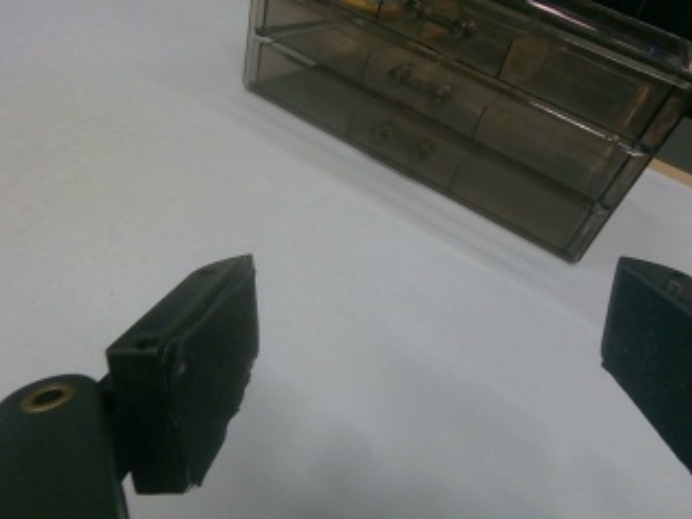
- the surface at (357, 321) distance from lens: 186 mm
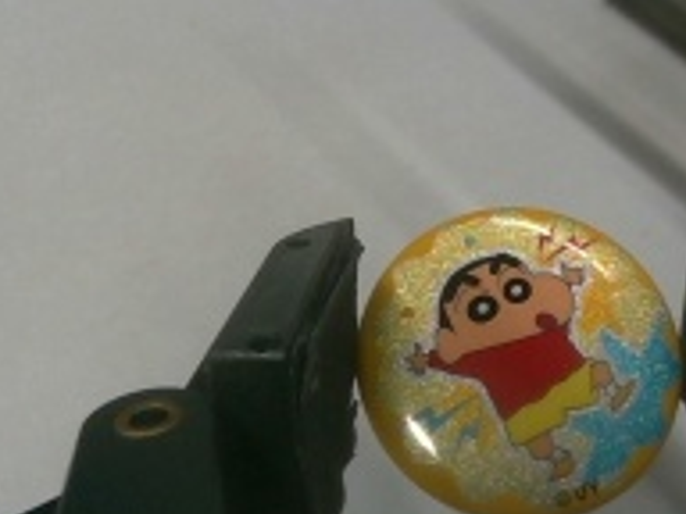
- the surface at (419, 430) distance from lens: 85 mm
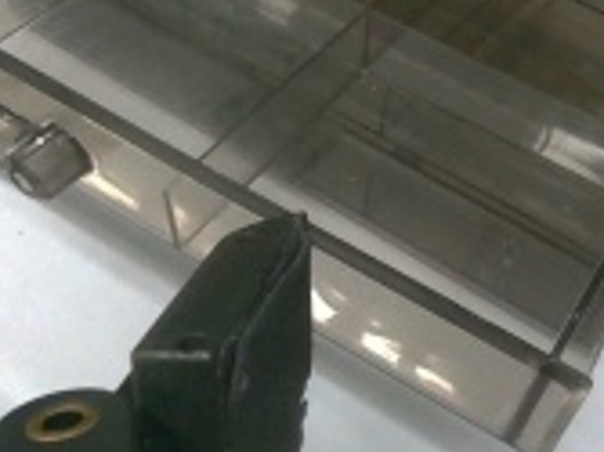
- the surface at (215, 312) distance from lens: 76 mm
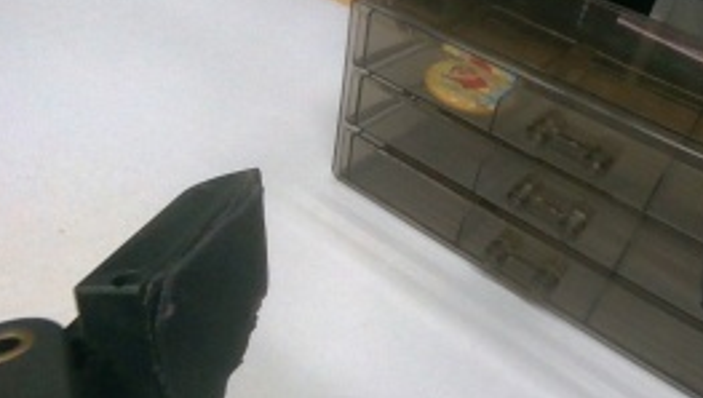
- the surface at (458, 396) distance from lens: 228 mm
